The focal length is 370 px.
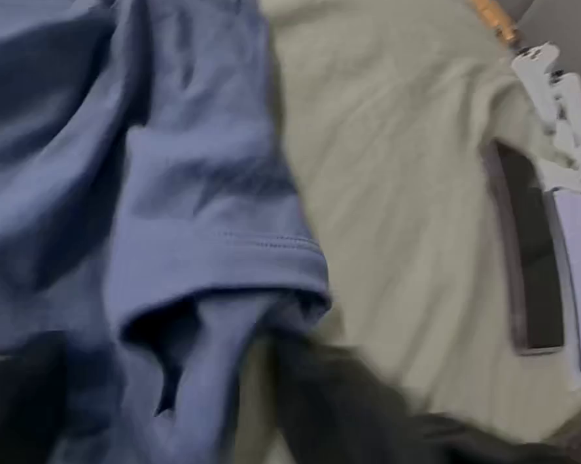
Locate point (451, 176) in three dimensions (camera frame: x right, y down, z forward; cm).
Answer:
(11.3, -3.4, 24.5)

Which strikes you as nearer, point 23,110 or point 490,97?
point 23,110

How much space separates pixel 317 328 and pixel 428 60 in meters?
0.260

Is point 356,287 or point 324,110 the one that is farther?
point 324,110

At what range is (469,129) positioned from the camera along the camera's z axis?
0.282m

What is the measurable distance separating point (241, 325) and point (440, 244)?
12.6 centimetres

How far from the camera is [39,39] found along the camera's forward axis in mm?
169

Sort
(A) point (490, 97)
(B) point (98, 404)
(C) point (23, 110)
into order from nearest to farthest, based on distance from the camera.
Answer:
(B) point (98, 404) → (C) point (23, 110) → (A) point (490, 97)

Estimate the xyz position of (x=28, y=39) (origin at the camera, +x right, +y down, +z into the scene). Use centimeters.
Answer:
(-15.5, -11.8, 16.4)

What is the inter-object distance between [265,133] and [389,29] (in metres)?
0.182

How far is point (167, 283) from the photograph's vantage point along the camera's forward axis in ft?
0.502

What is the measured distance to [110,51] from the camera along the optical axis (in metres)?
0.202

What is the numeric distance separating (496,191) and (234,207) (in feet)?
0.669

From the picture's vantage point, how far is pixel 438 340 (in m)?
0.190

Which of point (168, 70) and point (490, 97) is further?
point (490, 97)

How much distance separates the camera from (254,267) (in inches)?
6.75

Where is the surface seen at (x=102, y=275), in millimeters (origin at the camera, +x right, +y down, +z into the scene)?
(-93, 25, 171)

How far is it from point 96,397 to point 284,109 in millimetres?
177

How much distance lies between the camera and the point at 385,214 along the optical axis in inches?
7.97

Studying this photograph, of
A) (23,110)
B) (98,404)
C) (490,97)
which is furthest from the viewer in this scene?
(490,97)

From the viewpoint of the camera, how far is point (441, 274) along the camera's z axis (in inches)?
8.13

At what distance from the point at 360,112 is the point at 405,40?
13.2cm

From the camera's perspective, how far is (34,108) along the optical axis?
0.578ft
